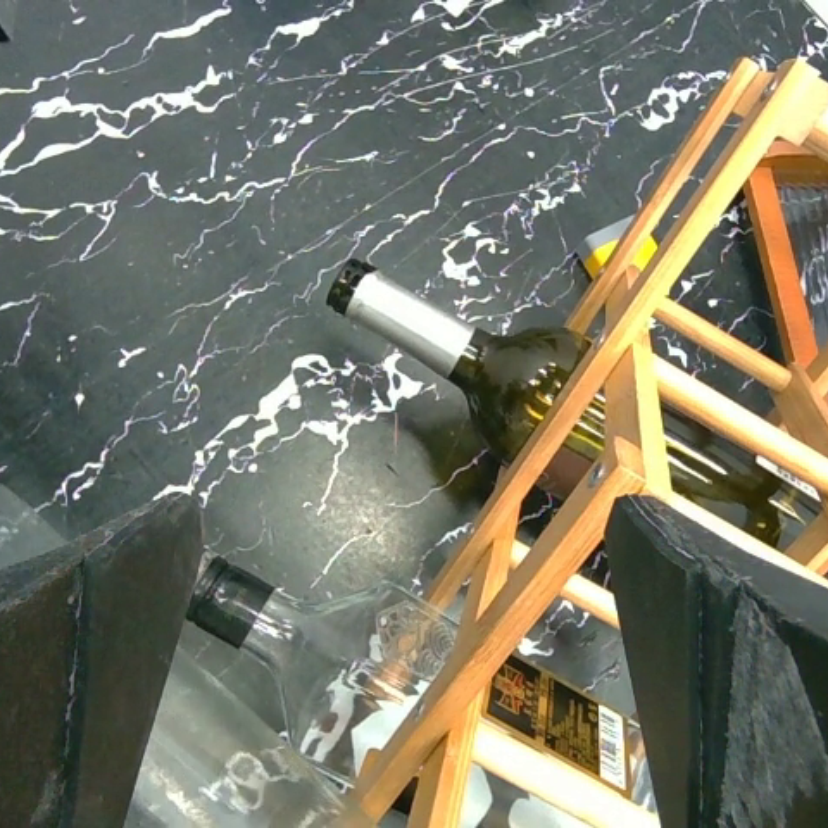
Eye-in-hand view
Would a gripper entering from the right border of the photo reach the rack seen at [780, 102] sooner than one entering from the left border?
Yes

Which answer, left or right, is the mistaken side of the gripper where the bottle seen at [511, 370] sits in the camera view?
Left

